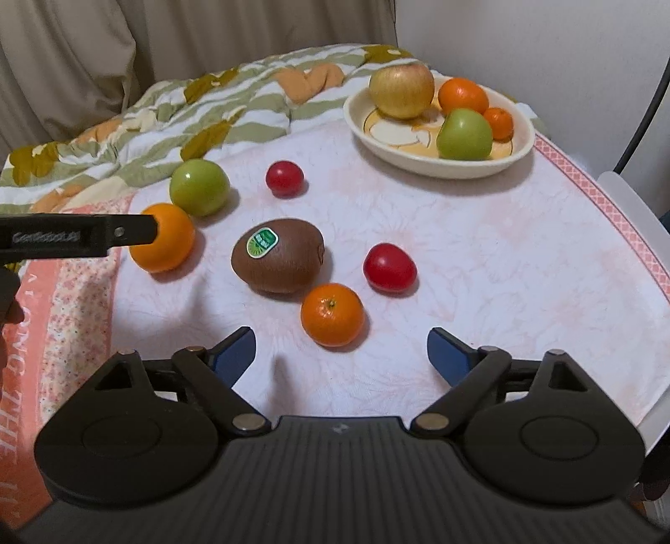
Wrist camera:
i need the depth for point (186, 81)
Use cm.
Answer:
about 99.2 centimeters
is the tomato at (390, 268) further away than 10 centimeters from cam
Yes or no?
Answer:
yes
Is point (555, 315) farther from the camera than point (300, 19), or is it the other way around?
Answer:
point (300, 19)
Quick one: depth of the yellow apple at (402, 91)? Use cm.
Answer:
about 28.3 centimeters
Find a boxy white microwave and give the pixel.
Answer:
no boxy white microwave visible
How far does the camera sit from the kiwi? Use cm.
Answer:
about 18.6 centimeters
Camera distance of the cream bowl? Use cm.
Answer:
about 23.3 centimeters
